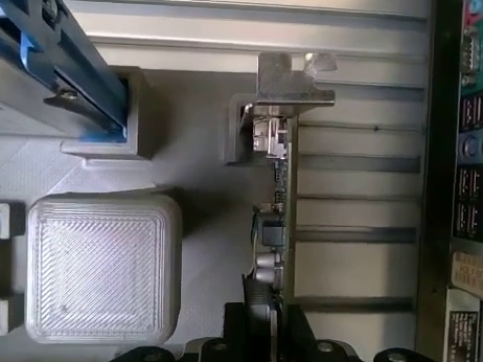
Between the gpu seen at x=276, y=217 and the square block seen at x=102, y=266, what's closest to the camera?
square block
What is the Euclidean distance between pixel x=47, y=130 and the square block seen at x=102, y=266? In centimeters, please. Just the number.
12.8
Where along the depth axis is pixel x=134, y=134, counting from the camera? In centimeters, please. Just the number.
17.4
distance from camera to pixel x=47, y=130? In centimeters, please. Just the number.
18.0
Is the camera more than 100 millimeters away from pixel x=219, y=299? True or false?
True
